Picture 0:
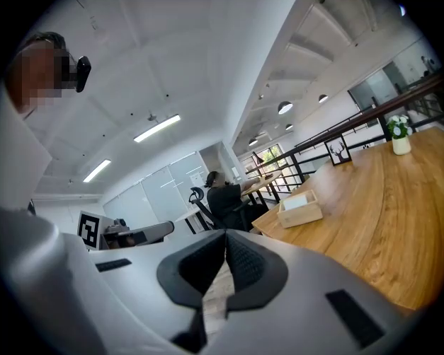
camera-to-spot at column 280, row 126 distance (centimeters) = 567
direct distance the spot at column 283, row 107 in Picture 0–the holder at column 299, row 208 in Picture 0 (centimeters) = 351
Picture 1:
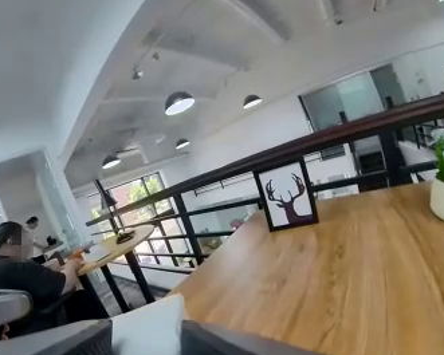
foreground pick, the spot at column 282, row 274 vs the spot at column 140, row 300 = spot at column 282, row 274
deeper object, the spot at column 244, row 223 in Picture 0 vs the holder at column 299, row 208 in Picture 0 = spot at column 244, row 223 in Picture 0
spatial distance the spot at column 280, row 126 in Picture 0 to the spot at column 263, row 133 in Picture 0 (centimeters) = 131
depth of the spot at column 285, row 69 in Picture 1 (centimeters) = 548
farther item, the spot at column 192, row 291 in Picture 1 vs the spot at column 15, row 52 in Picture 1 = spot at column 15, row 52 in Picture 1
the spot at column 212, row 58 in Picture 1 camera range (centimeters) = 488
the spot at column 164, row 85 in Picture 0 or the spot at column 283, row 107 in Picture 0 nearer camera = spot at column 164, row 85 in Picture 0
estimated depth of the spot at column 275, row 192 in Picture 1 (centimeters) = 65
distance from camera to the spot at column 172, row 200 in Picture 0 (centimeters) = 327
